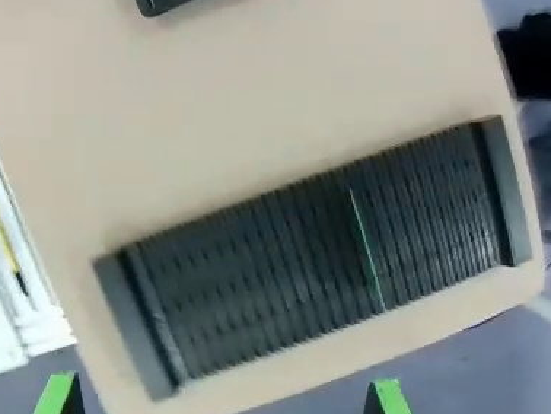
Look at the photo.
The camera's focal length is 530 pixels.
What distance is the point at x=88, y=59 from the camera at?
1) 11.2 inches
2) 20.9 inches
2) 20.9 inches
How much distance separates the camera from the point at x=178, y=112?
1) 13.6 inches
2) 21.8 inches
2) 21.8 inches
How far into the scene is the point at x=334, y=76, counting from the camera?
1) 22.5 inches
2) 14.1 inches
1) 22.5 inches
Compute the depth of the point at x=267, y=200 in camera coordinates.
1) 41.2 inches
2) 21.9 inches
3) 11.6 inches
2) 21.9 inches
